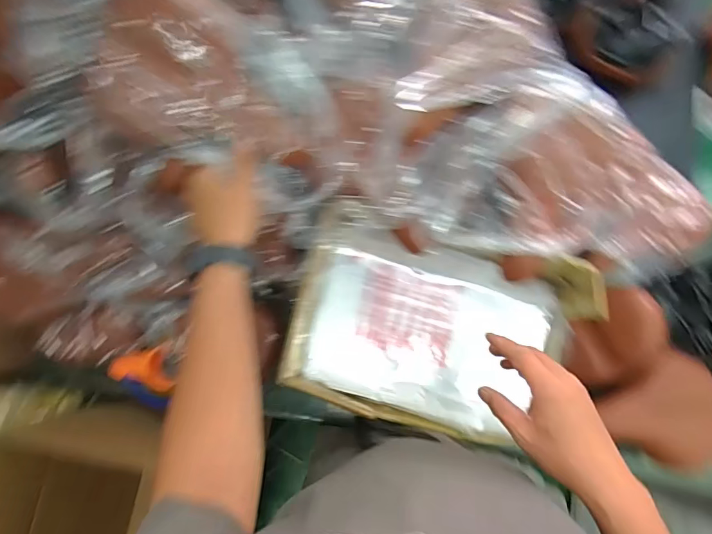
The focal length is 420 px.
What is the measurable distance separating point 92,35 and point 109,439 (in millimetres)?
740

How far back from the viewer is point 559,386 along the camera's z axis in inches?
15.83

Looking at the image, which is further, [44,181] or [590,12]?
[590,12]

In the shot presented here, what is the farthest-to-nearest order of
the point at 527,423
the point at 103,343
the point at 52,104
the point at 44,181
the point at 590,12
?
the point at 590,12 > the point at 103,343 > the point at 44,181 > the point at 52,104 > the point at 527,423

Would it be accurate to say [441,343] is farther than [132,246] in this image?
Yes

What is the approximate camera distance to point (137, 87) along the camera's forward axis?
0.463 m

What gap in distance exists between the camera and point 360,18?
0.473 meters

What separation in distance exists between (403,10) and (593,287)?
0.445m

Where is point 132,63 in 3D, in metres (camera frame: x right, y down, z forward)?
(-0.239, -0.217, 0.452)

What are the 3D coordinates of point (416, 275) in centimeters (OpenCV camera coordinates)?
(11.1, 1.5, 77.5)

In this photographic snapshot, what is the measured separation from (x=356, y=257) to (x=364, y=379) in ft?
0.717

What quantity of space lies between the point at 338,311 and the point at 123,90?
0.457 metres

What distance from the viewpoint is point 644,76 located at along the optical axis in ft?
2.922

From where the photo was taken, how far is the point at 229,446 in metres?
0.387

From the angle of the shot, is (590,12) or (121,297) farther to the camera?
(590,12)

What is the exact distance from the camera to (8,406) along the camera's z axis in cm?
73.4

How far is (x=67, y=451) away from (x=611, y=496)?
0.840m

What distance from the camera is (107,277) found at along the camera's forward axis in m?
0.661

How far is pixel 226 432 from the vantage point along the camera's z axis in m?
0.390

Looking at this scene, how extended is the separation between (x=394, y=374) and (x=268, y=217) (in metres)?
0.363

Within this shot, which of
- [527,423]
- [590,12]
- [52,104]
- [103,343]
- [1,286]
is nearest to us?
[527,423]

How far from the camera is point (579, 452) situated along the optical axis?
376 millimetres

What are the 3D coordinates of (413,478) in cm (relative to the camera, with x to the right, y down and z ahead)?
(5.5, 20.2, 40.3)
